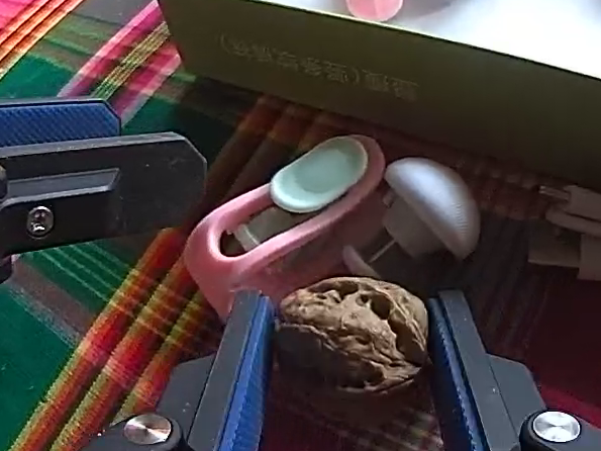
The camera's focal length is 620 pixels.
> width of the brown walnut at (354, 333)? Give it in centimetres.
2.7cm.
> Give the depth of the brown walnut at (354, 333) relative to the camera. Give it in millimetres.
103mm.
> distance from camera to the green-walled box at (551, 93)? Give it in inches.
4.9in.
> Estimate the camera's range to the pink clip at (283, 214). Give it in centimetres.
13.4cm.
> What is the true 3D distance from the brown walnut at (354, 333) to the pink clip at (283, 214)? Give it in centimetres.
3.8cm.
